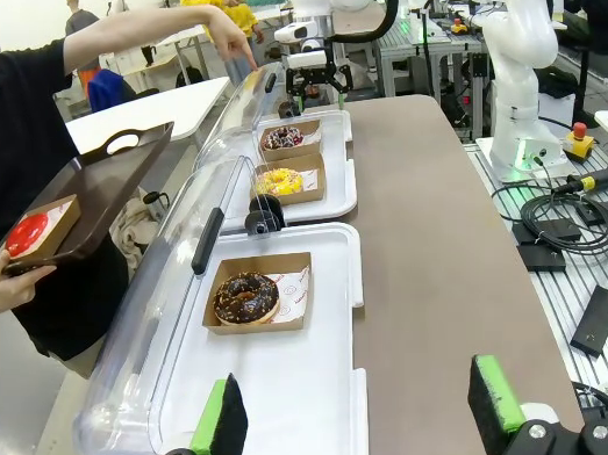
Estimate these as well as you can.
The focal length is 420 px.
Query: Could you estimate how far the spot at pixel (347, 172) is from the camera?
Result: The spot at pixel (347, 172) sits about 79cm away.
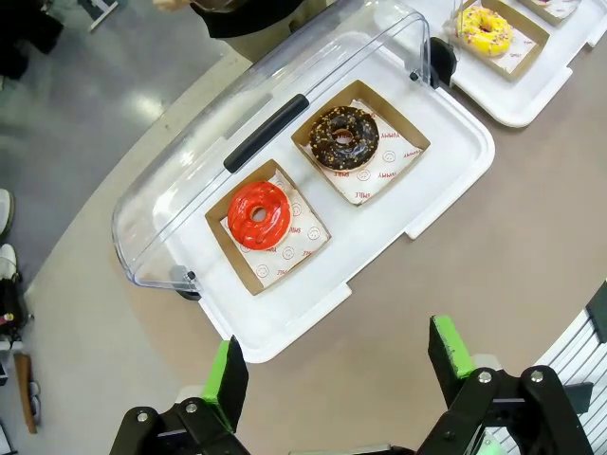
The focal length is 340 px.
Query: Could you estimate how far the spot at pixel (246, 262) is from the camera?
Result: The spot at pixel (246, 262) sits about 48cm away.
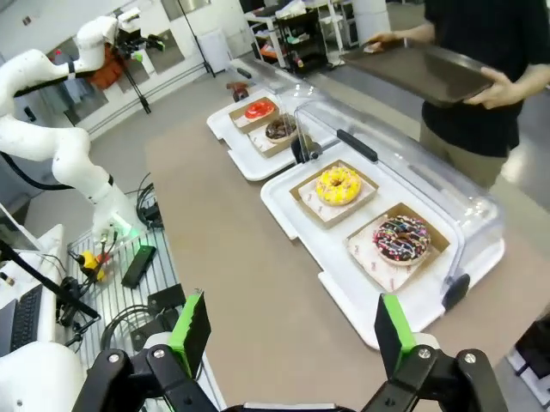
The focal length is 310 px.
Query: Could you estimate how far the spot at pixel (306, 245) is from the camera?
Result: The spot at pixel (306, 245) sits about 57cm away.
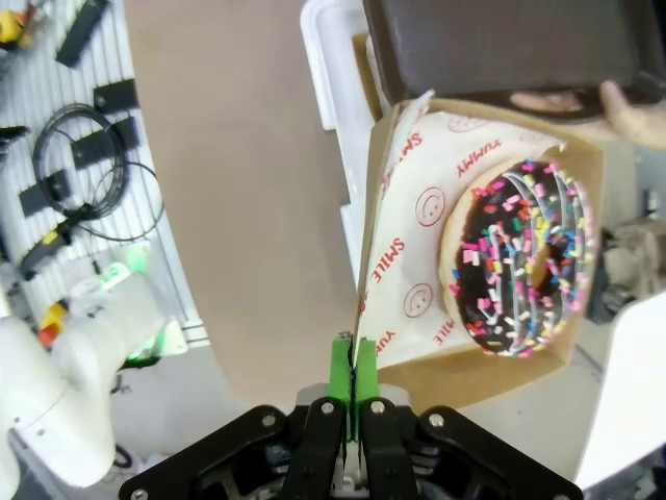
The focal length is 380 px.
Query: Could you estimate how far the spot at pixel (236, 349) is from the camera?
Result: The spot at pixel (236, 349) sits about 56cm away.
